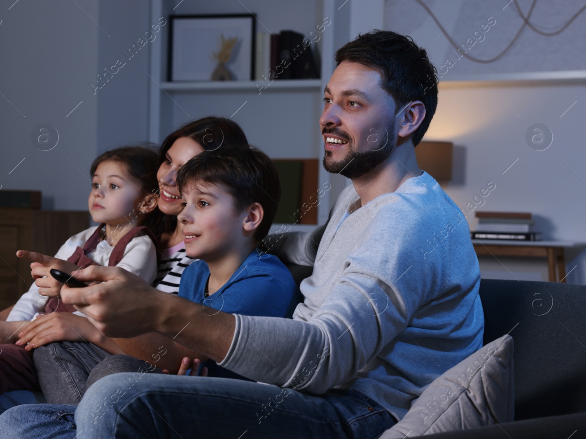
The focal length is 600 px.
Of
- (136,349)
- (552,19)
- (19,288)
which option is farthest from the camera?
(552,19)

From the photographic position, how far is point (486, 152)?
142 inches

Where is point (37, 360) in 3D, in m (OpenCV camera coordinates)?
(-0.60, 0.33, 1.40)

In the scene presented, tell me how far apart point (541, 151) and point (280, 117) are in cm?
155

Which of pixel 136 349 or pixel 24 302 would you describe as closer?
pixel 136 349

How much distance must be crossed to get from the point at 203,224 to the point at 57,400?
508mm

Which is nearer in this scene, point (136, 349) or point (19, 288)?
point (136, 349)

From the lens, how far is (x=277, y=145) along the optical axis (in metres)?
3.67

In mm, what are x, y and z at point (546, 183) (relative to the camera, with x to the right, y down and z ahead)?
(1476, -211, 3516)

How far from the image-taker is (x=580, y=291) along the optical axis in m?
1.20

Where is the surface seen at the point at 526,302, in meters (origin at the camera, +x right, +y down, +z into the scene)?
(0.48, 0.17, 1.25)

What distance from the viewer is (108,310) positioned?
0.73m

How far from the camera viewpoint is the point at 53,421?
3.64 feet

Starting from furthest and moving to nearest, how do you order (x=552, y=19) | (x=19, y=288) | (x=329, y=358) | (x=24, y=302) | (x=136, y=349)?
(x=552, y=19) → (x=19, y=288) → (x=24, y=302) → (x=136, y=349) → (x=329, y=358)

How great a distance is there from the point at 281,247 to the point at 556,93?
8.25 feet

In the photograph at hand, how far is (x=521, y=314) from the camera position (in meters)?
1.24

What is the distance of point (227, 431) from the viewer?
881mm

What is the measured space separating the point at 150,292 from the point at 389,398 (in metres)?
0.50

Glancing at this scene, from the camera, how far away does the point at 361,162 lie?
125cm

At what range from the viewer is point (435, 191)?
1173 millimetres

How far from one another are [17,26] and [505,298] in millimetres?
2742

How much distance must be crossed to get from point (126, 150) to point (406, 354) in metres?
1.14

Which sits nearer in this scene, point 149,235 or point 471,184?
point 149,235
